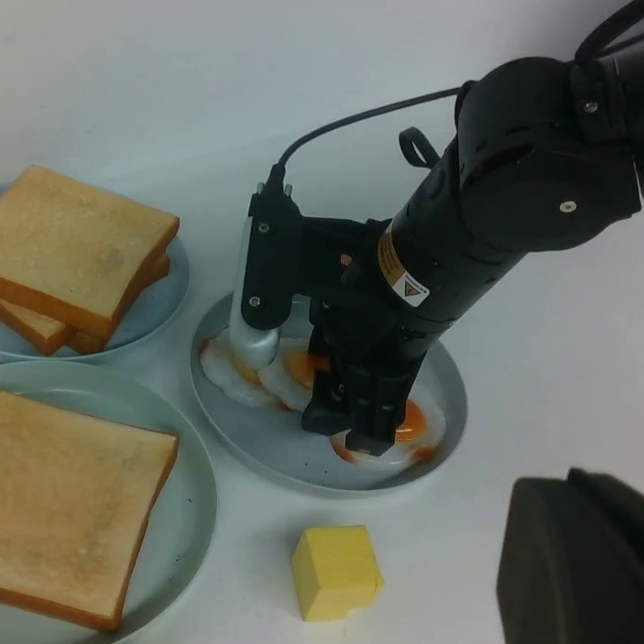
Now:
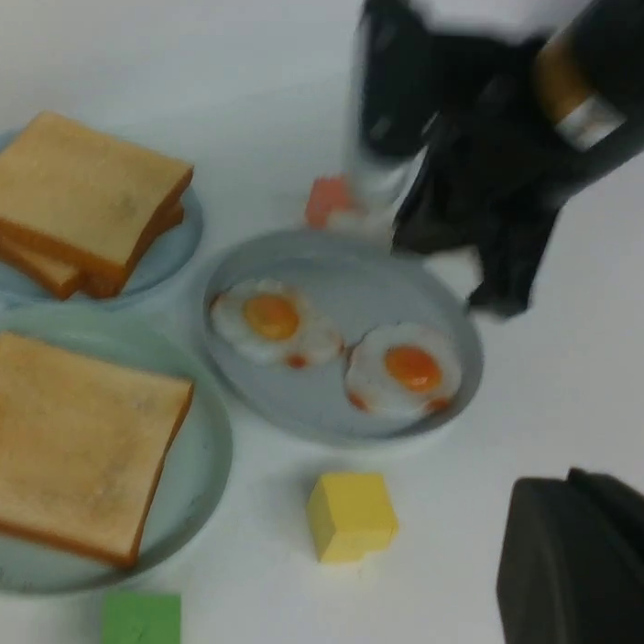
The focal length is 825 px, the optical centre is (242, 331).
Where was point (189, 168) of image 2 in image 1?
[174, 220]
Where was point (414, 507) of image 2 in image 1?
[400, 560]
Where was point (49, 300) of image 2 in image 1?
[35, 355]
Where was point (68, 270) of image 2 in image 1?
[54, 324]
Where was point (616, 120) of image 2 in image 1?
moved
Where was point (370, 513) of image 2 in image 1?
[354, 570]
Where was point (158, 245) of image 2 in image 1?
[145, 297]
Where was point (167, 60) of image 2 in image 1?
[153, 112]
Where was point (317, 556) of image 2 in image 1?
[301, 615]
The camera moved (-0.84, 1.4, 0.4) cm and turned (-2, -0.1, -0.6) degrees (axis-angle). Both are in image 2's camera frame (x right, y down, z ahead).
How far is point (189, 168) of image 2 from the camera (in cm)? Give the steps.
In image 1: (174, 220)
Lens distortion: small
Corrected for the turn = (174, 220) rotated by (2, 0.1, 0.6) degrees = (176, 190)
Disparity in y = 190 - 168 = 22 px
Pixels from centre = 190 - 331 = -141 px
Depth = (focal length * move down - pixels from centre * move ahead) / disparity = (825 * 1.4 - (-141) * 0.4) / 22 = (1155 - (-56.4)) / 22 = 1211.4 / 22 = 55.1 cm
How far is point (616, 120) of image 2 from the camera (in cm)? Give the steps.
In image 1: it moved, so can't triangulate
Depth: about 29.5 cm
